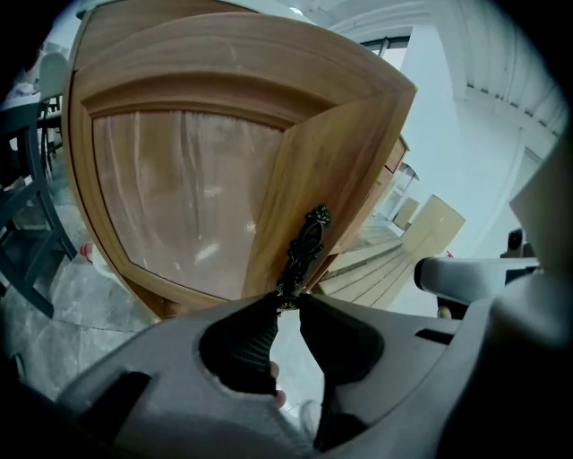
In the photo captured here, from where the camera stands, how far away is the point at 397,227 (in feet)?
5.767

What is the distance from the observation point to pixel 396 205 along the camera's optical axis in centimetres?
168.1

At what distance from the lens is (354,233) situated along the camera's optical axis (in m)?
0.372

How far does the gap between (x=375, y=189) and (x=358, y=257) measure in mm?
655

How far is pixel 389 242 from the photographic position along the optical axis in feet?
4.213

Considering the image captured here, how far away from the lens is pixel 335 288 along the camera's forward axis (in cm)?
65.7

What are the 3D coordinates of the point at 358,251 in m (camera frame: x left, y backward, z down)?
(-0.504, -0.870, 0.183)

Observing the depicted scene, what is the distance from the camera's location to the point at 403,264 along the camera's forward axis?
1.165 metres

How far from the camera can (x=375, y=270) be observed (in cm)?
91.2

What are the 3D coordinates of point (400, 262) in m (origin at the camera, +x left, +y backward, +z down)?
(-1.252, -1.193, 0.406)

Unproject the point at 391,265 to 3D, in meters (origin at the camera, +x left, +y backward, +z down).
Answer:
(-0.992, -1.056, 0.383)

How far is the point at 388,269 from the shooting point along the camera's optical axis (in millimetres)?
985

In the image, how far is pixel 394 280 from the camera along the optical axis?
2.945 feet
